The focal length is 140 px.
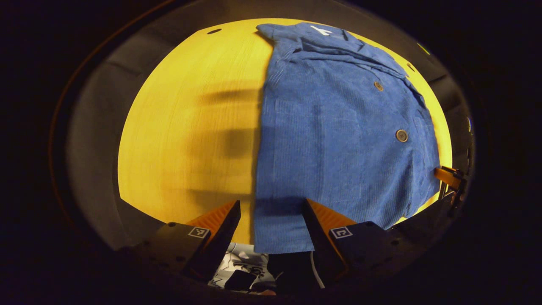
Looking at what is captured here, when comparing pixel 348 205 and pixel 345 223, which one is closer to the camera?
pixel 345 223

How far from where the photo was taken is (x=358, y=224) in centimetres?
7.1

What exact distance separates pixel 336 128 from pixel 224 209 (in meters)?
0.149

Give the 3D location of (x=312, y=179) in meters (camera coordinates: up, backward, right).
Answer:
(-0.026, -0.131, 0.042)

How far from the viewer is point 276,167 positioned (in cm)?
13.2

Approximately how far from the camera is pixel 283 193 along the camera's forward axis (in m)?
0.130

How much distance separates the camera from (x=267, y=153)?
0.134 meters

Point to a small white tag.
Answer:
(321, 31)

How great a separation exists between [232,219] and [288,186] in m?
0.066

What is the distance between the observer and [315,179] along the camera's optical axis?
5.16 inches

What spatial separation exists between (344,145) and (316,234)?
0.106 m

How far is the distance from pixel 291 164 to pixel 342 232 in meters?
0.085

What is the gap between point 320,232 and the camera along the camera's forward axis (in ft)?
0.268

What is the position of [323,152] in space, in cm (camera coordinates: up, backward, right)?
(0.5, -13.2, 5.4)

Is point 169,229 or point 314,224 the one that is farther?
point 314,224

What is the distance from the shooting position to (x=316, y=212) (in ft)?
0.337

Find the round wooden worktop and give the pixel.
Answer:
(186, 140)

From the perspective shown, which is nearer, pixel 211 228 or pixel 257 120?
pixel 211 228

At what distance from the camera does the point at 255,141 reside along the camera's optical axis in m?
0.137
